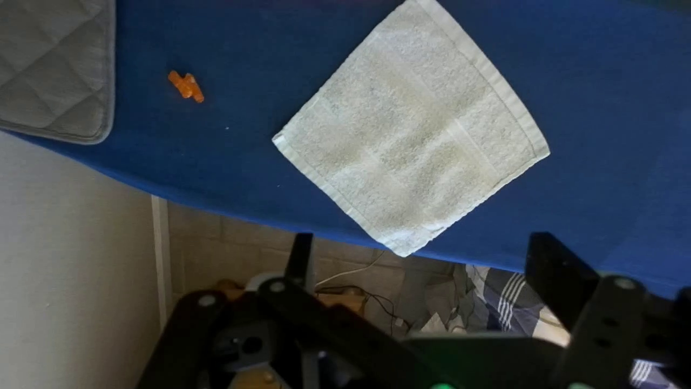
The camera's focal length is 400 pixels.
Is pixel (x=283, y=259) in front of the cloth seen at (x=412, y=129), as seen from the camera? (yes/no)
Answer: No
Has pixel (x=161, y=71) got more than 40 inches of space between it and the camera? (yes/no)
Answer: No
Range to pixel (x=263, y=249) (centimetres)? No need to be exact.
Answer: 160 centimetres
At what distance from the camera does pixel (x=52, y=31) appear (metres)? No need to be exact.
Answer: 0.40 metres
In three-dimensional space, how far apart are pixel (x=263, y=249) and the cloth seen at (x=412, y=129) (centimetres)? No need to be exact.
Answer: 126 centimetres
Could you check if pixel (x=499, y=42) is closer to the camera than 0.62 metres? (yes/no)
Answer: Yes
